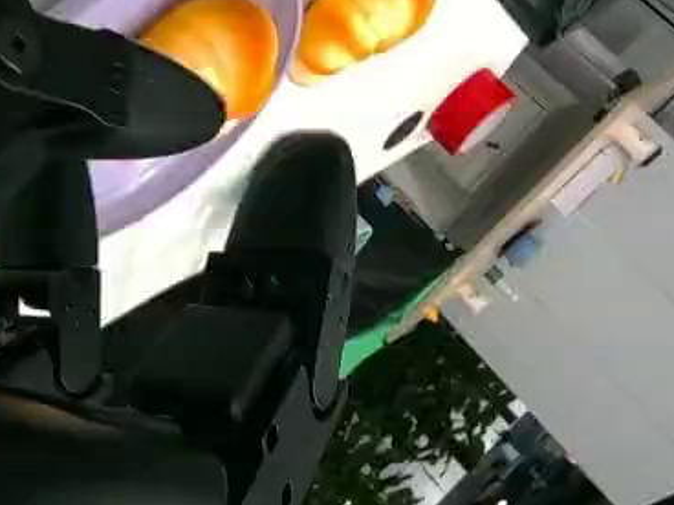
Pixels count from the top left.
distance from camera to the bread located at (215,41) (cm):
33.2
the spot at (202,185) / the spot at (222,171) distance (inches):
0.7
